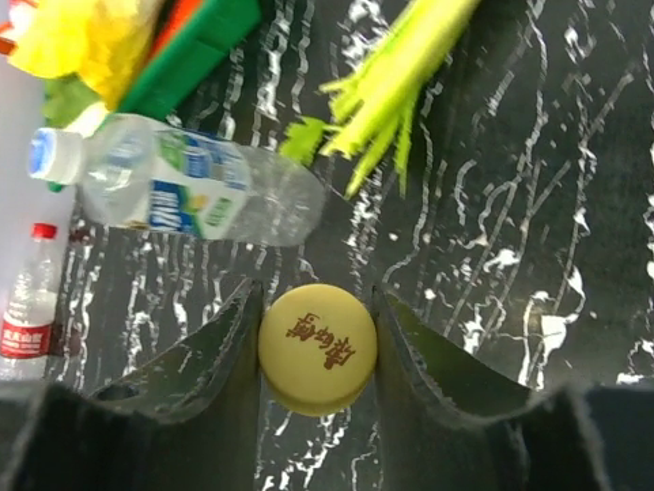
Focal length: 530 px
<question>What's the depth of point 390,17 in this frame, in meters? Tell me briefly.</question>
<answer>Point 390,17 appears at a camera distance of 0.390 meters.</answer>
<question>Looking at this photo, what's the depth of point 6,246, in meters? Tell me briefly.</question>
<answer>Relative to the camera, point 6,246 sits at a depth of 0.742 meters.</answer>
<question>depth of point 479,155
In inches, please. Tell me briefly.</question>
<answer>Point 479,155 lies at roughly 13.0 inches from the camera.</answer>
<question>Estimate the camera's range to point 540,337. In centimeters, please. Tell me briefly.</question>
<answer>Looking through the camera, point 540,337 is about 29.5 centimeters away.</answer>
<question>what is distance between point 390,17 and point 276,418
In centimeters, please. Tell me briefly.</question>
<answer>Measured point to point, point 390,17 and point 276,418 are 32.3 centimeters apart.</answer>
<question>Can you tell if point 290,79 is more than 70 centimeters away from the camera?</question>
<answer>nope</answer>
